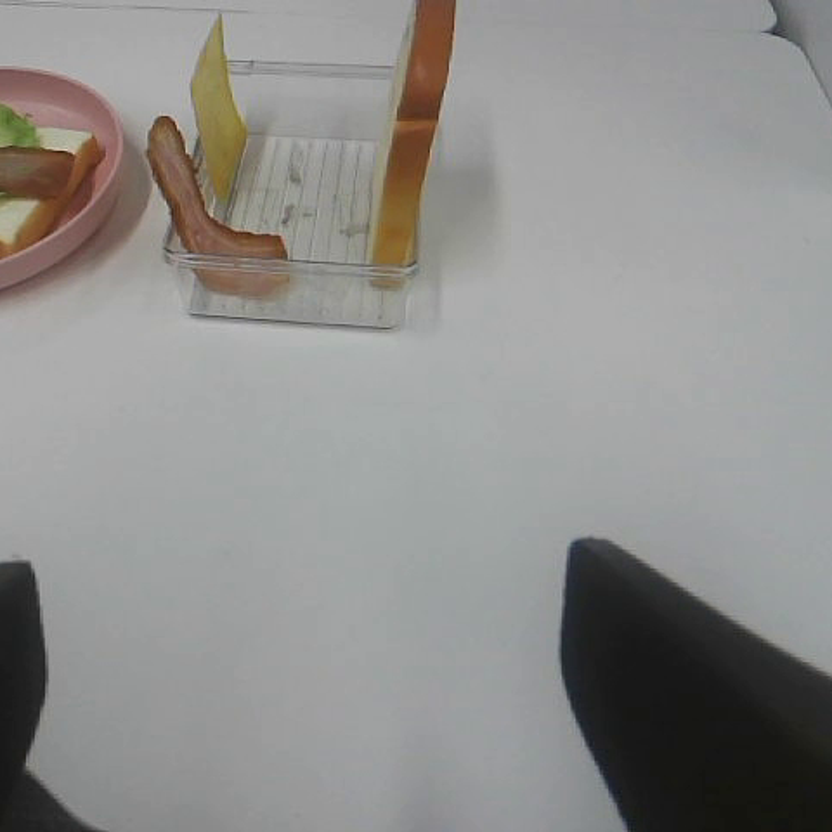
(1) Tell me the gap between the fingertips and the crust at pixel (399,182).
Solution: 0.343 m
